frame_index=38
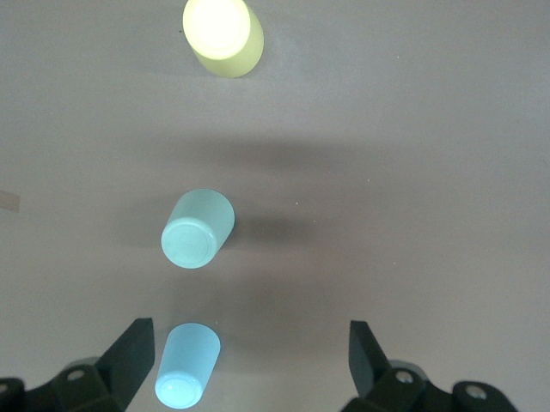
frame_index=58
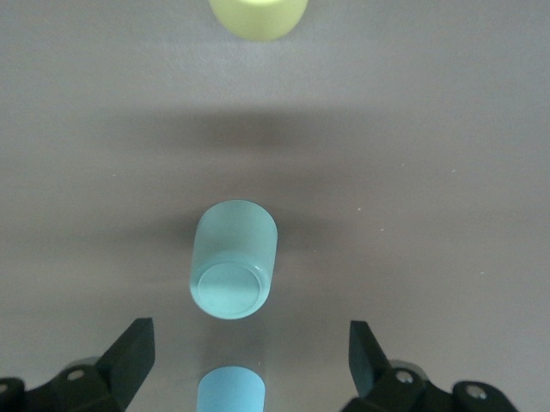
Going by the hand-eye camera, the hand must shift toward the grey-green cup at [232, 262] up.
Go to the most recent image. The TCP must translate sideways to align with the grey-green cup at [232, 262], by 1.9 cm to the left.
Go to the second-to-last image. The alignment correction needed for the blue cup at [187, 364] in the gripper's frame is 9.5 cm to the left and 15.7 cm down.
